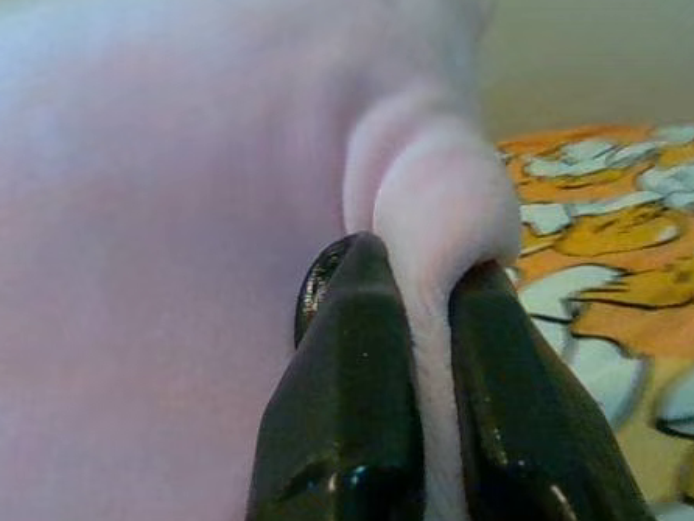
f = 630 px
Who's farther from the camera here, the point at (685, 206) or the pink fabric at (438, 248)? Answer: The point at (685, 206)
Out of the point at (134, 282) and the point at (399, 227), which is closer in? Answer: The point at (399, 227)
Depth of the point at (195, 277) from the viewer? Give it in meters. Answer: 0.106 metres
